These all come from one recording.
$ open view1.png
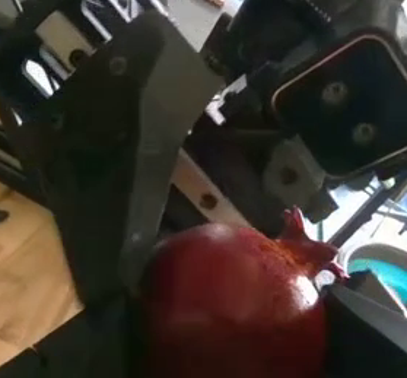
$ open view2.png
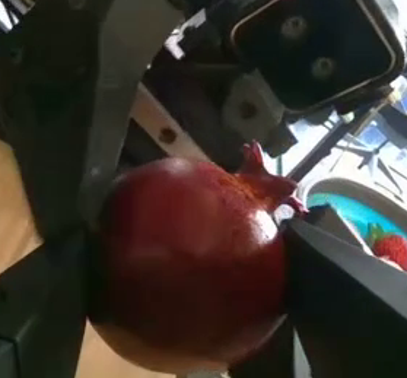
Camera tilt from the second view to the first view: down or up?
Up.
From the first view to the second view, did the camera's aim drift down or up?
Down.
